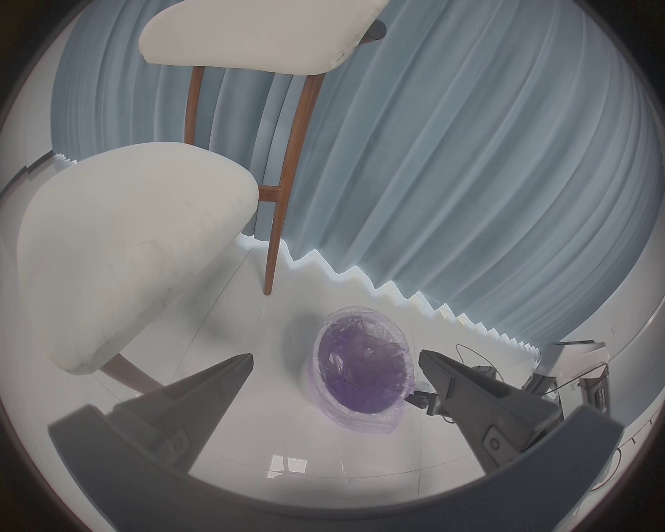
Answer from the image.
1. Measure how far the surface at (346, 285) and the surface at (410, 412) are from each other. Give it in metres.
~0.564 metres.
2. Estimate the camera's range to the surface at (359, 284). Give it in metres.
~0.839 metres.
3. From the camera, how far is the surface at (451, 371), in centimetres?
~6.0 centimetres.
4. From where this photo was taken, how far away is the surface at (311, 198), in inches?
~22.0 inches.
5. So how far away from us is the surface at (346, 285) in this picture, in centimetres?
~79.9 centimetres.
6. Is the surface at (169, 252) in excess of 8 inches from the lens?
No.
